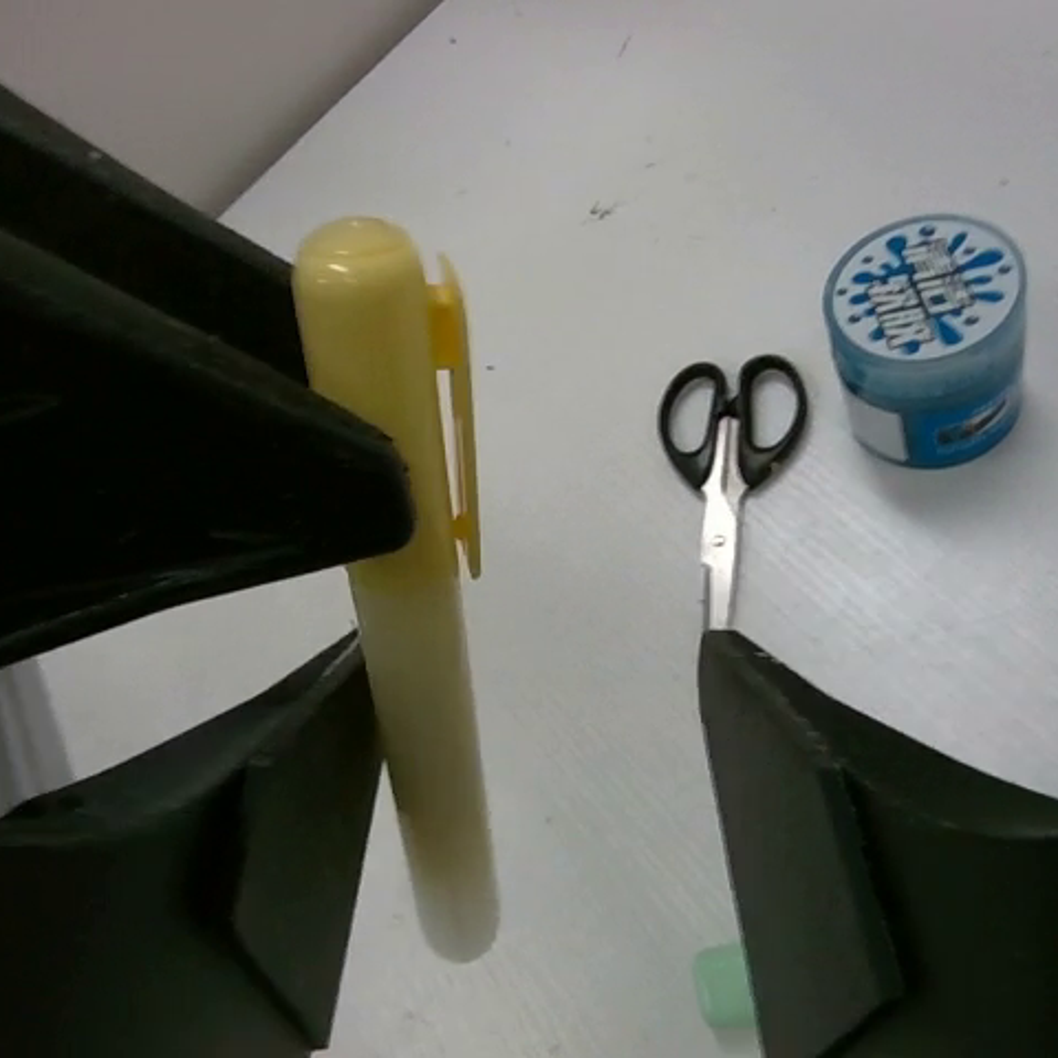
Someone directly in front of the camera, looking back at it, wants to face the black-handled scissors. Should they turn right or left?
Left
Measuring sideways from the round blue tin at (926, 296), which edge of the frame, right or left, could a ruler reach in the shortest distance?
Right
